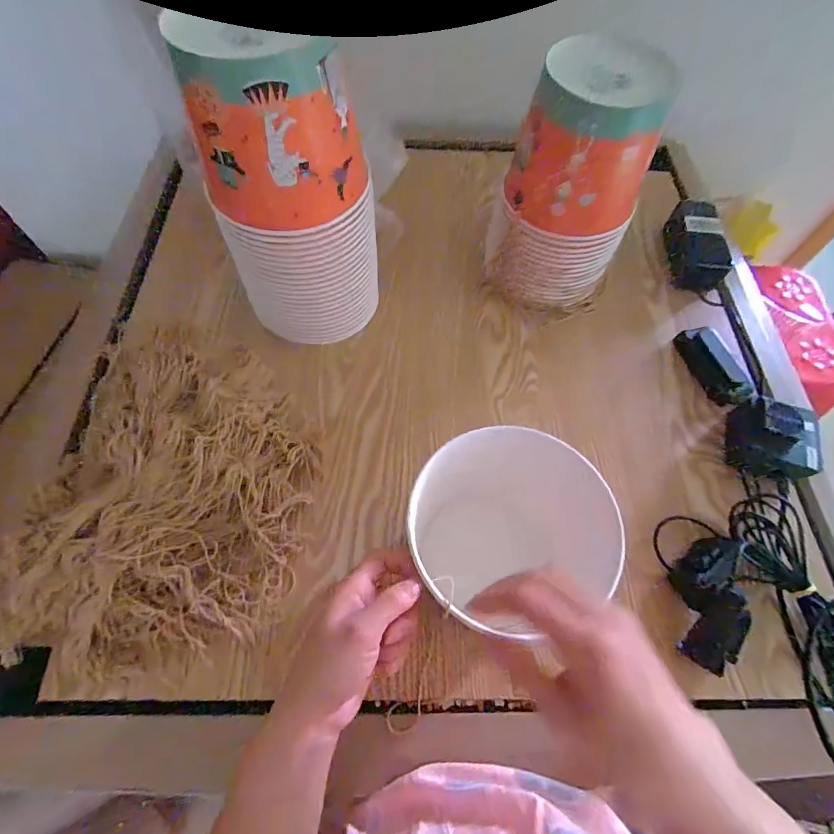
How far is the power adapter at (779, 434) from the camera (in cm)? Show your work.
Opposite edges: (724, 439), (820, 439)
Real size ~ 10.7 cm
Size in pixels = 820 - 724 = 96 px
Focal length ~ 450 px
Distance from the camera = focal length * real size / size in pixels = 450 * 10.7 / 96 = 50.2 cm
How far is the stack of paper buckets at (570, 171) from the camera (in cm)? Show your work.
Opposite edges: (623, 39), (530, 306)
Real size ~ 32.5 cm
Size in pixels = sqrt((623 - 530)**2 + (306 - 39)**2) = 283 px
Distance from the camera = focal length * real size / size in pixels = 450 * 32.5 / 283 = 51.7 cm
